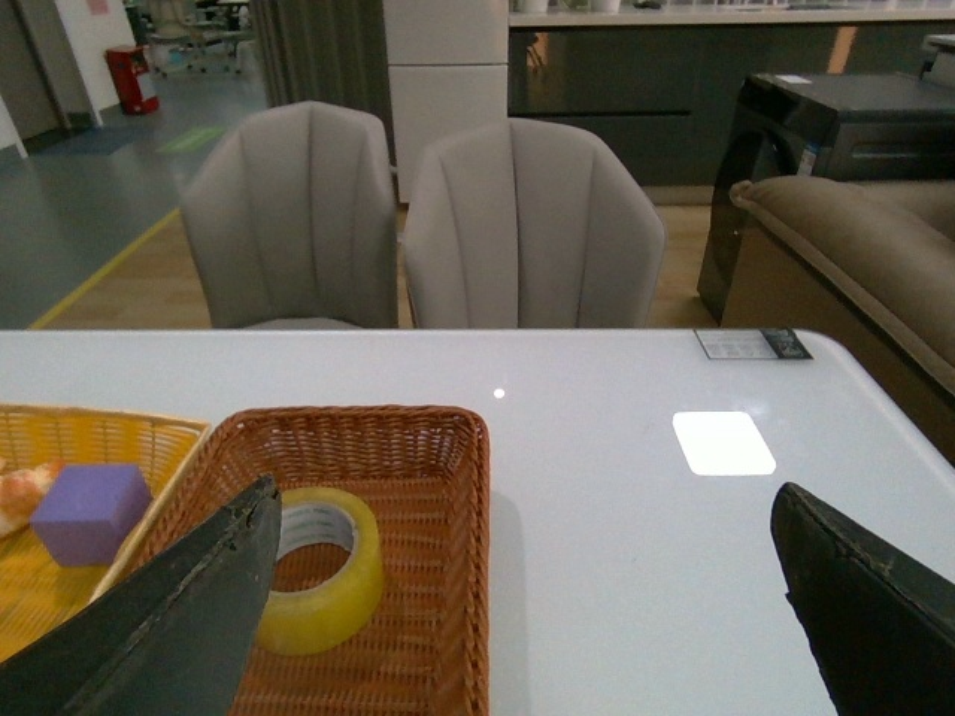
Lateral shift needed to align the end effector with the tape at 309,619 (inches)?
That's 4.7 in left.
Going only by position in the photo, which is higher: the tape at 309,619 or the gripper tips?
The gripper tips are higher in the photo.
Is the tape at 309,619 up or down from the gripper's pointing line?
You'd move down.
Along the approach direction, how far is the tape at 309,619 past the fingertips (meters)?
That'd be 0.177 m.
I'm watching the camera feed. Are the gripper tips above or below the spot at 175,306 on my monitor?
In the picture, the gripper tips are below the spot at 175,306.
